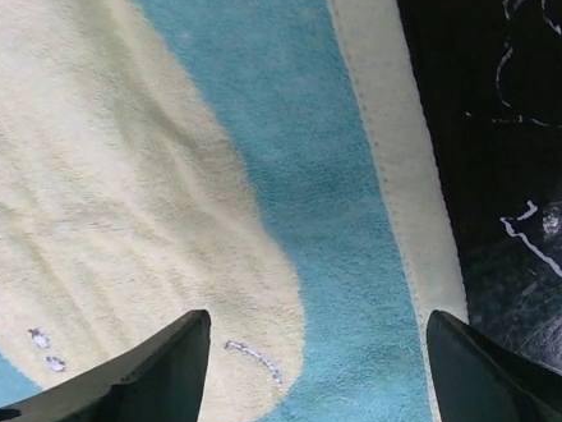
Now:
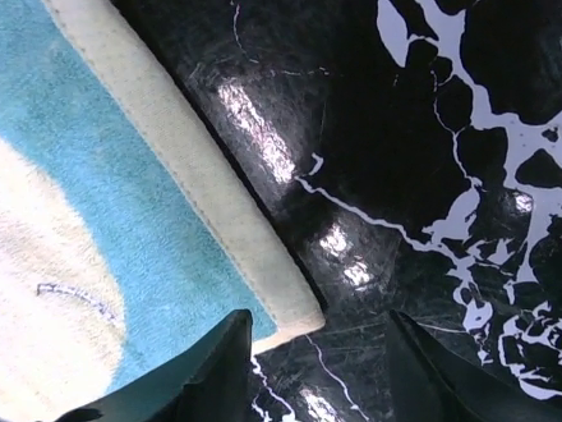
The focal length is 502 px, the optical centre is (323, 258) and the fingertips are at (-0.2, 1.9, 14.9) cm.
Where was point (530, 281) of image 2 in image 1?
out of view
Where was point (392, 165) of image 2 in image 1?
out of view
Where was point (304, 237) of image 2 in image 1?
[486, 274]
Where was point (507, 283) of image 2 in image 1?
out of view
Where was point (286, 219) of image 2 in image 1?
[476, 255]
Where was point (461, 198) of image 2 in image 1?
out of view
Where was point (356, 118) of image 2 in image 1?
out of view
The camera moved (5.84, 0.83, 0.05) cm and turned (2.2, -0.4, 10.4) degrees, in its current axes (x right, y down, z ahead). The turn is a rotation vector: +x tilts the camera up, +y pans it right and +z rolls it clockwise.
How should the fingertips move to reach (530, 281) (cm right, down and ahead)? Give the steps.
Same point in image 1: out of view, so can't triangulate
Depth by eye ≈ 15.0 cm
Right of the camera = (x − centre x) × depth / focal length = (530 − 323) × 15.0 / 502 = 6.2 cm
Down from the camera = (y − centre y) × depth / focal length = (281 − 258) × 15.0 / 502 = 0.7 cm
From the fingertips = (right, down, depth) − fingertips = (6.2, 0.7, 15.0) − (-0.2, 1.9, 14.9) = (6.4, -1.2, 0.1) cm
Between the fingers? no
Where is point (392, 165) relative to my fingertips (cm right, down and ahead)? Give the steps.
Same point in image 1: out of view, so can't triangulate
Depth by eye ≈ 13.8 cm
Right of the camera = (x − centre x) × depth / focal length = (392 − 323) × 13.8 / 502 = 1.9 cm
Down from the camera = (y − centre y) × depth / focal length = (165 − 258) × 13.8 / 502 = -2.6 cm
From the fingertips = (right, down, depth) − fingertips = (1.9, -2.6, 13.8) − (-0.2, 1.9, 14.9) = (2.1, -4.5, -1.1) cm
Between the fingers? no
